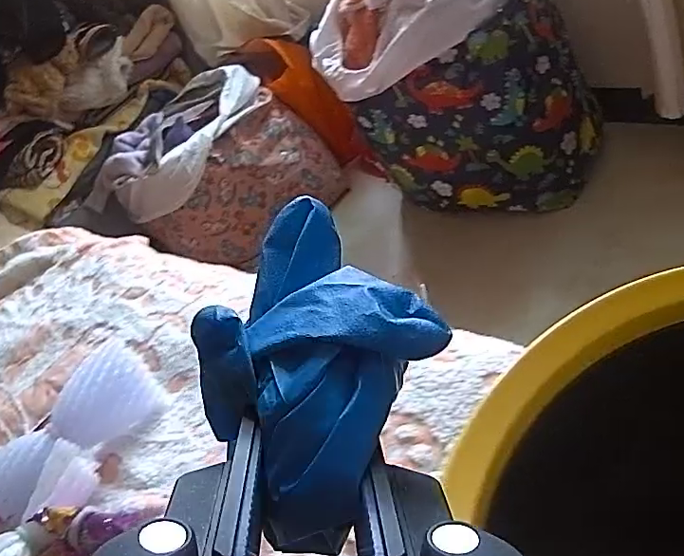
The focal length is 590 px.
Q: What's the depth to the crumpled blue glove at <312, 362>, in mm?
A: 107
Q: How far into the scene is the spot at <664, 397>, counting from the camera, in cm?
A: 27.3
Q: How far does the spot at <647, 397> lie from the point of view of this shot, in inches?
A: 10.7
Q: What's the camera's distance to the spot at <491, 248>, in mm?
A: 1187
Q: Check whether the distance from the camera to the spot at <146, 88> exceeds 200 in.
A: no
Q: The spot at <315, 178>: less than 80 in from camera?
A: yes
